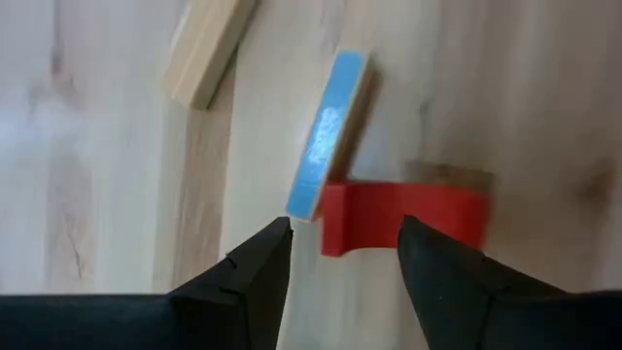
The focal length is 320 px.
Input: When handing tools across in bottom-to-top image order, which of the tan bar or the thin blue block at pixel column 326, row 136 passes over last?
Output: the tan bar
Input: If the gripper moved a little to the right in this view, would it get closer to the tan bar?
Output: no
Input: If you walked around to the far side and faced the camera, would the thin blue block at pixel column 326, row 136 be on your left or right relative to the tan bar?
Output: left
